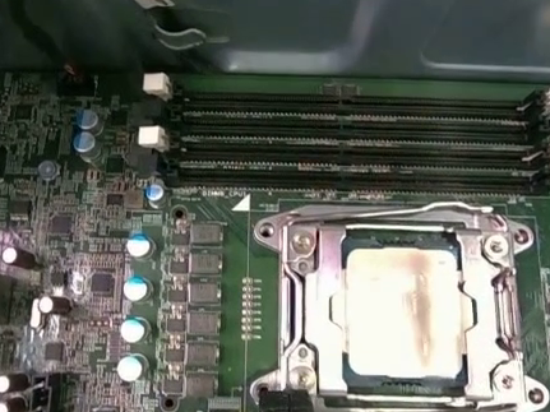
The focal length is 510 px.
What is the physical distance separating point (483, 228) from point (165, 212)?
11.5cm

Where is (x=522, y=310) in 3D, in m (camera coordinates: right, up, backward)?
(0.089, -0.038, -0.183)

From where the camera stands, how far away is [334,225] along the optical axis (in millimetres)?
181

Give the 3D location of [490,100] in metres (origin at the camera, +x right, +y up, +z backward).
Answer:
(0.083, 0.041, -0.199)

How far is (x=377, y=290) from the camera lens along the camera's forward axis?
0.572 feet

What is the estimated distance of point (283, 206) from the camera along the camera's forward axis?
7.38 inches

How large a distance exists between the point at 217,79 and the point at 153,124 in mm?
34

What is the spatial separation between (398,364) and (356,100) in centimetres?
9.8

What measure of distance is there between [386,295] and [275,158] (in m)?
0.063

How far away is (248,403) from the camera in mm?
170

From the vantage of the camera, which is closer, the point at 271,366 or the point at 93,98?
the point at 271,366

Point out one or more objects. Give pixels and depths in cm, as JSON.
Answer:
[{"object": "cpu", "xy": [405, 310], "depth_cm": 17.3}, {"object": "motherboard socket", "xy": [303, 313], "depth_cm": 17.4}]

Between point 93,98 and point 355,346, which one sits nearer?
point 355,346

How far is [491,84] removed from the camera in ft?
0.664

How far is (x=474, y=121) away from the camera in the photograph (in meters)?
0.197

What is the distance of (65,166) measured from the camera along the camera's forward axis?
18.7 centimetres

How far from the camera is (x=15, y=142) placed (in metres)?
0.188
